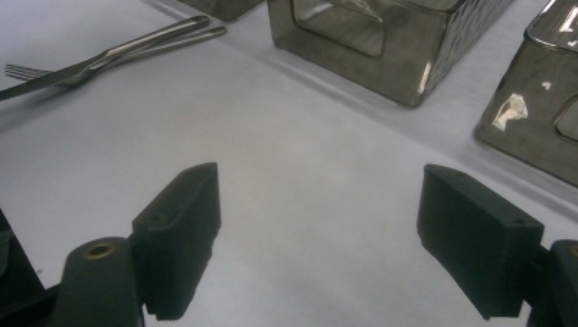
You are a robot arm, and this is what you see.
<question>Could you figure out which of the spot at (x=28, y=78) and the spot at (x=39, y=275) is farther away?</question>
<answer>spot at (x=28, y=78)</answer>
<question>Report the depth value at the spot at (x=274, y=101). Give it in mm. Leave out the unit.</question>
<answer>251</answer>
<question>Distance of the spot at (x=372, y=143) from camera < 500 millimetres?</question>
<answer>yep</answer>
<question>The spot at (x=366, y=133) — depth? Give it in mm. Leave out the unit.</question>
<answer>224</answer>
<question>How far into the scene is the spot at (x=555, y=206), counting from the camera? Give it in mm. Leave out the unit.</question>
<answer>180</answer>
